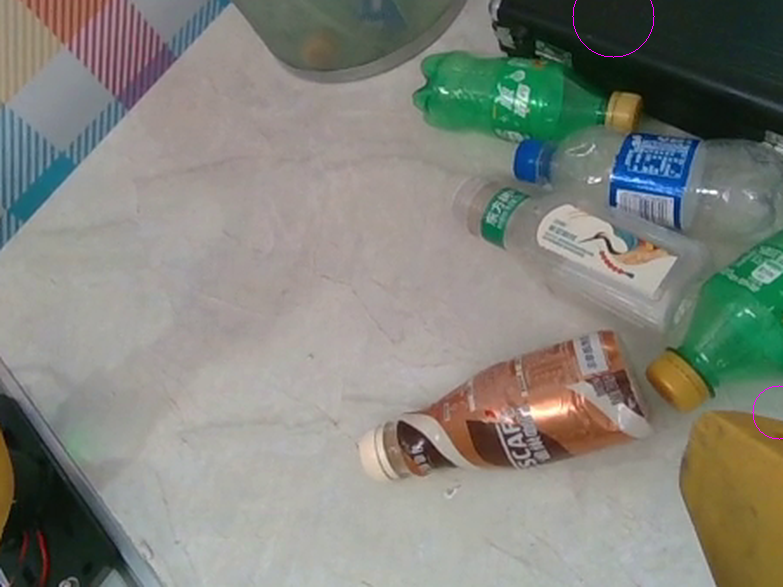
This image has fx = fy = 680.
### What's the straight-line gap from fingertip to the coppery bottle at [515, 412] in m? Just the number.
0.295

